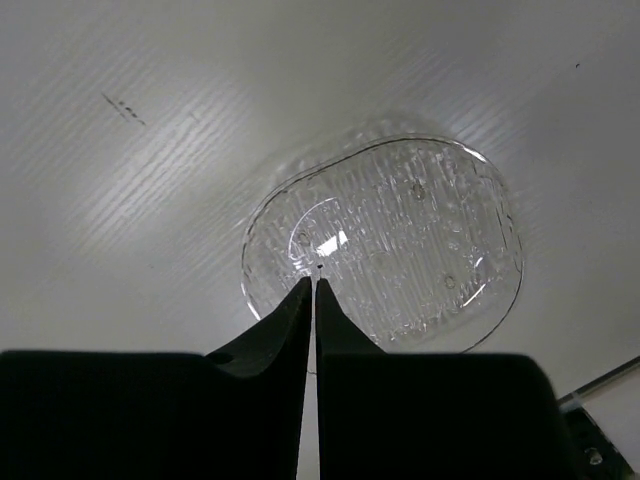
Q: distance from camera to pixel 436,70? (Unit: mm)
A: 180 millimeters from the camera.
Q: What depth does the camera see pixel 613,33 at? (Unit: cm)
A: It's about 17.8 centimeters away.
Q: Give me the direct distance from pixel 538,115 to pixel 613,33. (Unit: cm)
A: Looks like 4.5 centimeters.
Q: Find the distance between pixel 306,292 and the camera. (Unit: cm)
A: It's about 12.9 centimeters away.
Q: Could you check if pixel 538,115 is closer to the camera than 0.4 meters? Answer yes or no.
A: Yes.
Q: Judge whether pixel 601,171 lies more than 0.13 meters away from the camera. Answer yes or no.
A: Yes.
